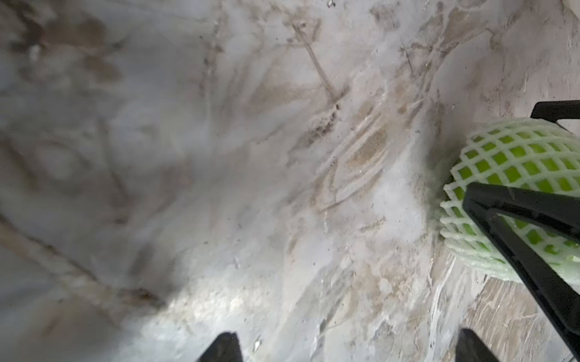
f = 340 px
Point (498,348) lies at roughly 29 centimeters from the camera.
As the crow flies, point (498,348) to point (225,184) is 30 centimeters.
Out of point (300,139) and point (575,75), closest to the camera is point (300,139).
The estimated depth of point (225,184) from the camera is 12 centimeters.
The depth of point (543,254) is 13 centimeters.
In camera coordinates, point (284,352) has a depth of 15 centimeters.
